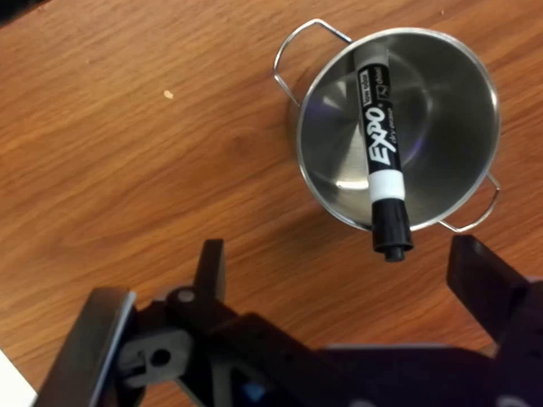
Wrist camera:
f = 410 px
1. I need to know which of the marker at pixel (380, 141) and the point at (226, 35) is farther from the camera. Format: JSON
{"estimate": "point at (226, 35)"}
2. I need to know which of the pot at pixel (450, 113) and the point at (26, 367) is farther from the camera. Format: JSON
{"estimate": "point at (26, 367)"}
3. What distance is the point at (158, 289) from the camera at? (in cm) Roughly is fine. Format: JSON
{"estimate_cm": 29}
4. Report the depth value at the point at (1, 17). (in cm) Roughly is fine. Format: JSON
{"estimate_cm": 23}
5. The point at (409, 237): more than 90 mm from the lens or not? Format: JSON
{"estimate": true}
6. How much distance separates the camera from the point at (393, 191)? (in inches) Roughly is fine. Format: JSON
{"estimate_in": 8}
